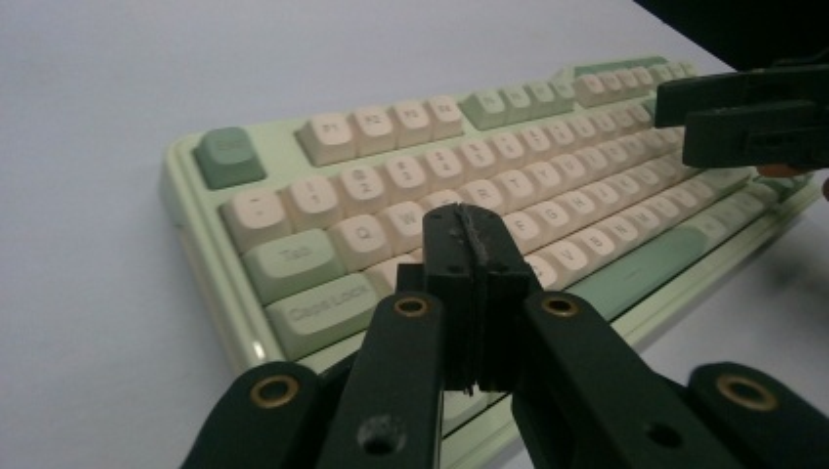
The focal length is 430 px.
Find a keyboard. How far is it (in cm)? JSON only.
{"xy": [300, 196], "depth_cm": 13.9}
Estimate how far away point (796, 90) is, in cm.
19.9
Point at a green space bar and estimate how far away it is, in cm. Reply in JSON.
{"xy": [614, 288], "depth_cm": 16.2}
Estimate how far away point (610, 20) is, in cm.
45.3
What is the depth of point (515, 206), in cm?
17.8
